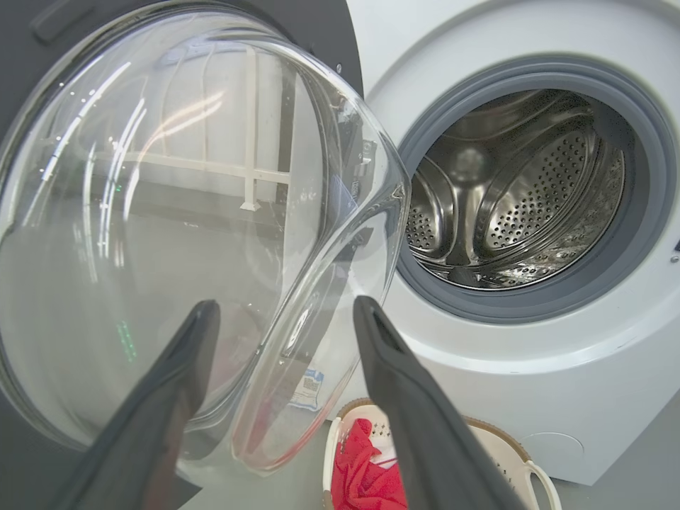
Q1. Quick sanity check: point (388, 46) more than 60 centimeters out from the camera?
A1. No

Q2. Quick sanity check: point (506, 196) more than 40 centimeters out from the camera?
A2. Yes

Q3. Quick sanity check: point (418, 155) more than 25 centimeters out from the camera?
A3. Yes

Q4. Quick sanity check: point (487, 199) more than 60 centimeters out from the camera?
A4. Yes

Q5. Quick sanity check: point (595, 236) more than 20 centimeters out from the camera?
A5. Yes

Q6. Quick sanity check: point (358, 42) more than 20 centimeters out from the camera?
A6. Yes

